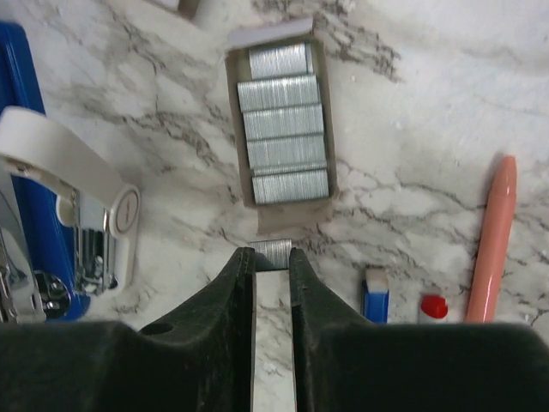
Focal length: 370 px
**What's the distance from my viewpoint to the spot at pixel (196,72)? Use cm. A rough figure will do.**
~17 cm

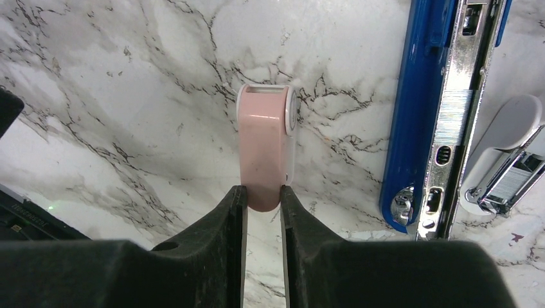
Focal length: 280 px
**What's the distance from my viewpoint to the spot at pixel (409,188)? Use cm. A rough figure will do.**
~15 cm

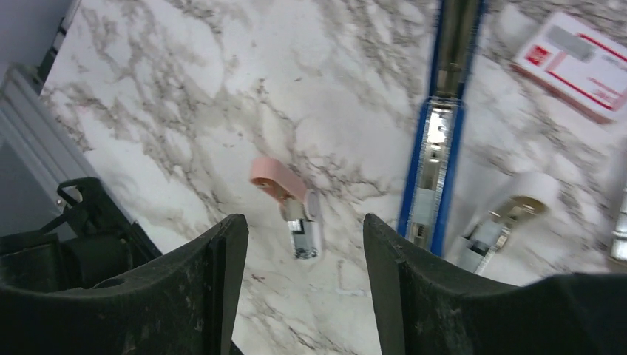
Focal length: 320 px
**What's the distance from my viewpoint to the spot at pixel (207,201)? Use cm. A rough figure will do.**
~32 cm

